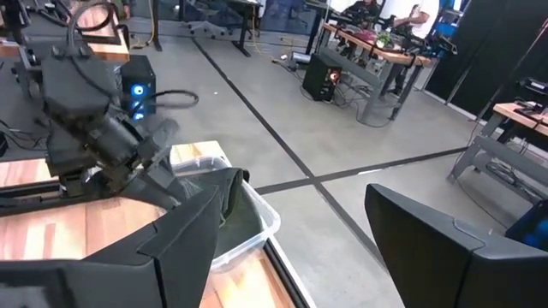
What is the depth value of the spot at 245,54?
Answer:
The camera is 441.9cm from the spot at 245,54.
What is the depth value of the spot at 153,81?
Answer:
The camera is 206.8cm from the spot at 153,81.
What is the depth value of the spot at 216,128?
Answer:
The camera is 253.0cm from the spot at 216,128.
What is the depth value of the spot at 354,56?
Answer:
The camera is 350.1cm from the spot at 354,56.
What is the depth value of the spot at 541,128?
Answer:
The camera is 201.9cm from the spot at 541,128.
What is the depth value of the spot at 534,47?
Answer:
The camera is 345.2cm from the spot at 534,47.
